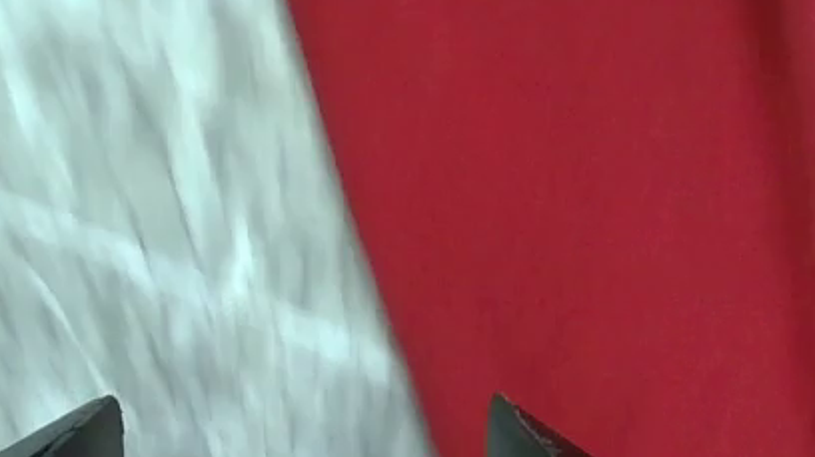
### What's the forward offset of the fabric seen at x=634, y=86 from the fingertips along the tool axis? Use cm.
Projected onto the approach axis, the distance from the fingertips to the fabric seen at x=634, y=86 comes to 8.5cm.

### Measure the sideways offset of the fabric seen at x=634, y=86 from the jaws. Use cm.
Laterally, the fabric seen at x=634, y=86 lies away from the gripper tips by 7.9cm right.

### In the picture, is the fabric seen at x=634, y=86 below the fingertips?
No.

